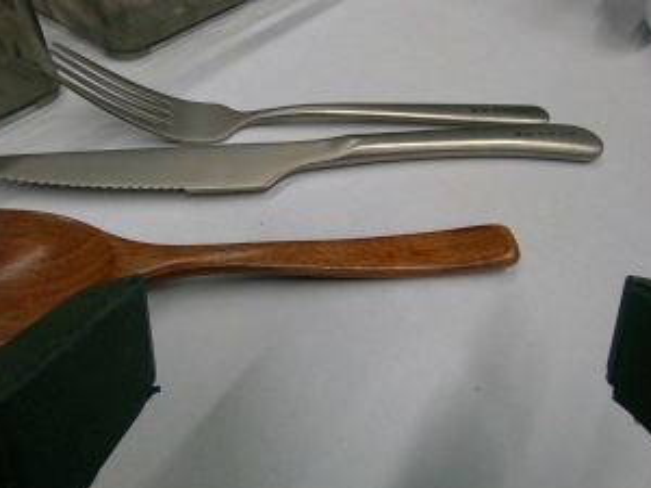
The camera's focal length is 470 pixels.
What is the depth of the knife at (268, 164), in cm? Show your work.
Real span ≈ 21.0 cm
Edge pixels: (17, 179), (602, 145)
Span in pixels = √((602 - 17)² + (179 - 145)²) = 586 px
Depth = focal length · real span / span in pixels = 470 · 21.0 / 586 = 16.8 cm
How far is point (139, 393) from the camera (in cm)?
8.0
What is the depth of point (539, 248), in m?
0.157
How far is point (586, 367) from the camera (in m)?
0.131
